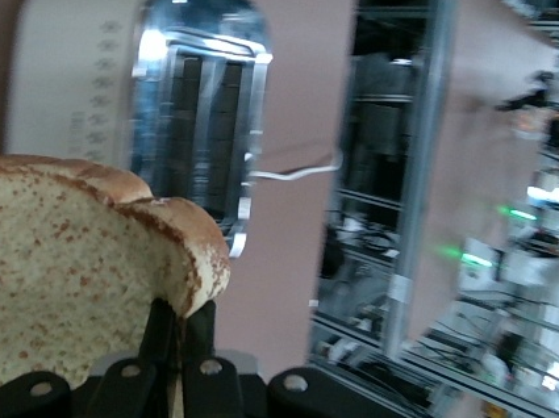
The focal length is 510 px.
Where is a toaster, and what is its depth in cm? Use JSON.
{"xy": [138, 74], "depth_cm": 34.3}
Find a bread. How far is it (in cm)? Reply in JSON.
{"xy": [21, 263], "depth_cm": 16.5}
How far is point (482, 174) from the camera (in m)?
2.028
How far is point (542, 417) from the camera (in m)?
1.357
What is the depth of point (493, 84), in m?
1.937
